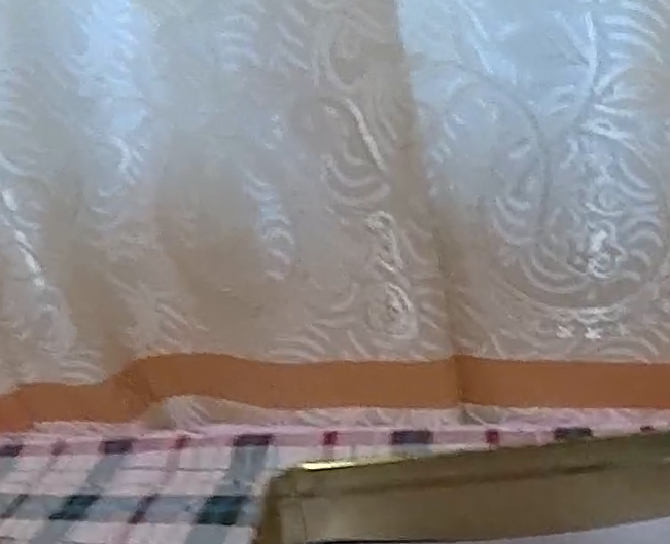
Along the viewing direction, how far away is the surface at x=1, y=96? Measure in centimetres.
approx. 30.8 centimetres
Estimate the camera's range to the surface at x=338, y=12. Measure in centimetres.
approx. 27.0 centimetres
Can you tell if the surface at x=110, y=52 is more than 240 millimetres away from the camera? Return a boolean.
true
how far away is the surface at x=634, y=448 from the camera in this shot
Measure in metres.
approx. 0.220 metres
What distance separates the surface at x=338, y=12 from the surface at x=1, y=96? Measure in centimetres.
approx. 18.7 centimetres
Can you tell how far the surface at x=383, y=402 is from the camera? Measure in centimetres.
approx. 34.2 centimetres
